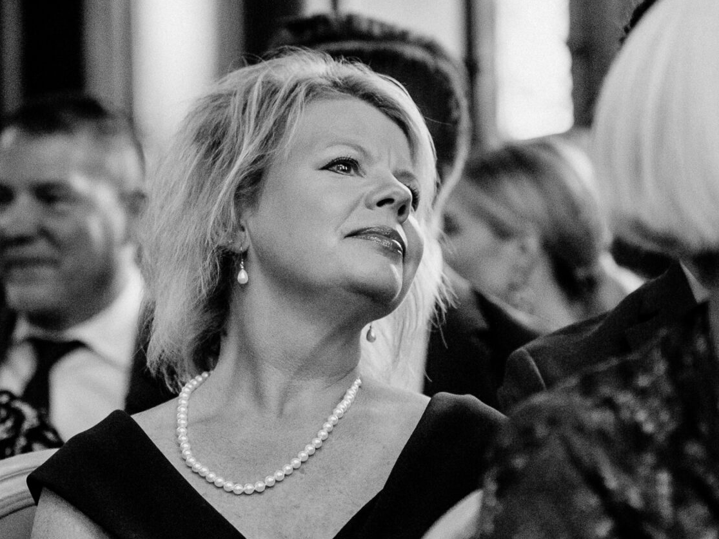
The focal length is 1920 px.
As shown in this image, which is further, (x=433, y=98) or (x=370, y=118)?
(x=433, y=98)

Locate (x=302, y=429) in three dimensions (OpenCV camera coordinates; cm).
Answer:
(-6, 18, 214)

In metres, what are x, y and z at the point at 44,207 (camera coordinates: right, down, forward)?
(-0.68, -0.13, 4.12)

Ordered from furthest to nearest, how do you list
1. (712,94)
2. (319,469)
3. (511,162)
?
(511,162) → (319,469) → (712,94)

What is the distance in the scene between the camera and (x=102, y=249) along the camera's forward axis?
4163 millimetres

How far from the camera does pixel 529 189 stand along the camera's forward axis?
3722 millimetres

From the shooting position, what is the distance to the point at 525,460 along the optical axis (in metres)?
1.51

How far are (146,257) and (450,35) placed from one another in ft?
14.1

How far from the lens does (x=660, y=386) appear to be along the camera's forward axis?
1547 mm

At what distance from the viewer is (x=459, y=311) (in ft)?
8.73

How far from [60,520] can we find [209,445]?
0.21 meters

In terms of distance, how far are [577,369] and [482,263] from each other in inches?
67.5

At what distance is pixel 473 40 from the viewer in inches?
235

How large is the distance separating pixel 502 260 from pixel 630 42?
2146 millimetres

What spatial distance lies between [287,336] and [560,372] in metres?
0.36

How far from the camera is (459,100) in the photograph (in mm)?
2904

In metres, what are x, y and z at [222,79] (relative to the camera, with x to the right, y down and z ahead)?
(-0.17, -0.23, 2.36)

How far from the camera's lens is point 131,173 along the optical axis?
14.2 feet

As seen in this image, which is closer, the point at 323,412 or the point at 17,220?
the point at 323,412

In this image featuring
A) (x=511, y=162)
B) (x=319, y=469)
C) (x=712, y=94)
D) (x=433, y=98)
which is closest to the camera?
(x=712, y=94)

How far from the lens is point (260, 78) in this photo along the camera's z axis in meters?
2.28

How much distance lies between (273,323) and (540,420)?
727 millimetres
